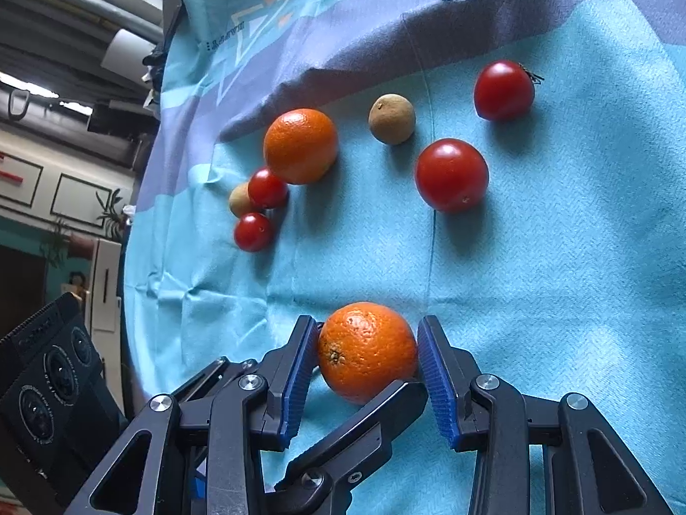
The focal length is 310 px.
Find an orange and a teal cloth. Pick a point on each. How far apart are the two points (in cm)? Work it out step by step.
Orange: pixel (367, 351), depth: about 10.4 cm
Teal cloth: pixel (569, 301), depth: about 9.8 cm
Difference in the image plane: about 7.8 cm
Depth difference = 10.4 - 9.8 = 0.6 cm
Straight-line distance = sqrt(difference in the image plane^2 + depth difference^2) = sqrt(7.8^2 + 0.6^2) = 7.8 cm
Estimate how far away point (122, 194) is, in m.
1.771
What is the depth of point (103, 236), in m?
1.606
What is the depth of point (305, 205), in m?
0.194
